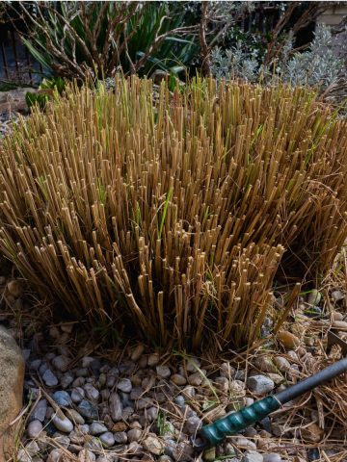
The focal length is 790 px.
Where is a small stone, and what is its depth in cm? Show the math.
Pixel: (116, 406)
Endpoints: (114, 393), (117, 421)
Size in pixels = sqrt((117 - 114)^2 + (421 - 393)^2) = 28 px
Actual size: about 4.5 cm
Depth = focal length * actual size / size in pixels = 790 * 4.5 / 28 = 127.0 cm
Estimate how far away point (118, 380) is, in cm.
128.8
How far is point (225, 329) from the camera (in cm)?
129.3
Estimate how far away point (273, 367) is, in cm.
130.3
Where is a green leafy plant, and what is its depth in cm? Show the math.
Pixel: (45, 91)
Endpoints: (27, 104), (64, 81)
Size in pixels = sqrt((64 - 27)^2 + (104 - 81)^2) = 44 px
Actual size: about 13.0 cm
Depth = focal length * actual size / size in pixels = 790 * 13.0 / 44 = 233.4 cm
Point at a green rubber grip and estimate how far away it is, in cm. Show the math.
Pixel: (237, 421)
Endpoints: (202, 439), (278, 400)
Size in pixels = sqrt((278 - 202)^2 + (439 - 400)^2) = 85 px
Actual size: about 12.7 cm
Depth = focal length * actual size / size in pixels = 790 * 12.7 / 85 = 118.0 cm
